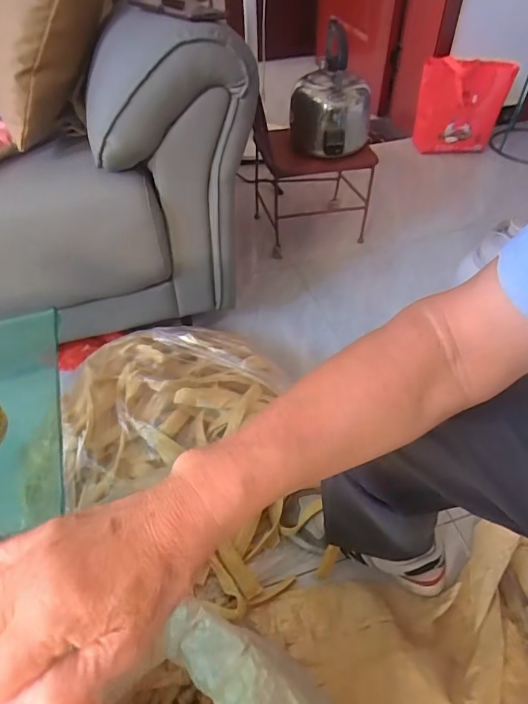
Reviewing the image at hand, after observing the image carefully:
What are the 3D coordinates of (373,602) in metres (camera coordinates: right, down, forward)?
(0.169, 0.387, 0.698)

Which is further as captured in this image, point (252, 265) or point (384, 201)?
point (384, 201)

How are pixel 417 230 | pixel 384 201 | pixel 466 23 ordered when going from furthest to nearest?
pixel 466 23, pixel 384 201, pixel 417 230

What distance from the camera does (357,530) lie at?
0.648m

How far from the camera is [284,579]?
73.5 centimetres

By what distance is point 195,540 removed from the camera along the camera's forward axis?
0.246 meters

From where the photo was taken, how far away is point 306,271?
4.629 feet

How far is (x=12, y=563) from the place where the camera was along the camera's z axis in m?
0.246

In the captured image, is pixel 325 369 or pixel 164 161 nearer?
pixel 325 369

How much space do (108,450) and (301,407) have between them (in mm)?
589

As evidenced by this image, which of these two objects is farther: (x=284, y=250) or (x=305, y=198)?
(x=305, y=198)

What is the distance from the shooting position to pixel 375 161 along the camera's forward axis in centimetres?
128.3

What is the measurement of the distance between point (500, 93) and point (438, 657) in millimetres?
2156

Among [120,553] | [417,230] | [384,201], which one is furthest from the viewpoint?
[384,201]

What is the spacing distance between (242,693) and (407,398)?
0.315 meters

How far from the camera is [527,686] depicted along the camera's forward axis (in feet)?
2.033

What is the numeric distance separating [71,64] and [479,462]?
0.905m

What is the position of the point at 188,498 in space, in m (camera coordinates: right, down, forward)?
(-0.043, 0.083, 0.256)

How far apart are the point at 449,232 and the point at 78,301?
1.237m

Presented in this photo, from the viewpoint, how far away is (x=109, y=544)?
23.3 cm

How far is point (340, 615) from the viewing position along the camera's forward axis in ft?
2.266

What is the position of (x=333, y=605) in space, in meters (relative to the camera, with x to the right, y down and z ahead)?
(0.107, 0.393, 0.700)

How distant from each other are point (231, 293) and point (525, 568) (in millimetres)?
762
